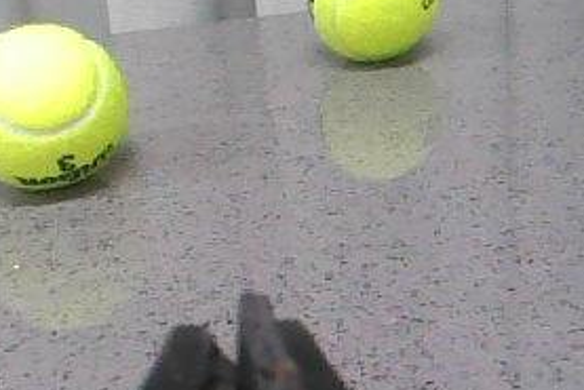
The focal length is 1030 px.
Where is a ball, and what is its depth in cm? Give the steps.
Position in the image: (45, 104)
Endpoints: (42, 24), (42, 190)
Size in pixels = 190 − 24 = 166 px
Physical size ≈ 6.9 cm
Depth = focal length × physical size ÷ size in pixels = 1030 × 6.9 ÷ 166 = 42.8 cm
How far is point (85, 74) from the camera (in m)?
0.420
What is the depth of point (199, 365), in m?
0.108
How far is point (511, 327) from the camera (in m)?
0.297
